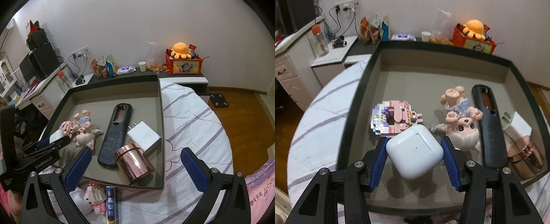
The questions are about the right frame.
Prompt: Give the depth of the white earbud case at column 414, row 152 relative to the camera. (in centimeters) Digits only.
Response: 10.0

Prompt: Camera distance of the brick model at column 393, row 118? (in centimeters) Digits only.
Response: 14.5

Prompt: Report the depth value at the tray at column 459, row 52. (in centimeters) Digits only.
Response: 20.5

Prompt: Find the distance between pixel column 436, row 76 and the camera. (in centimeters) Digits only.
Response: 22.4

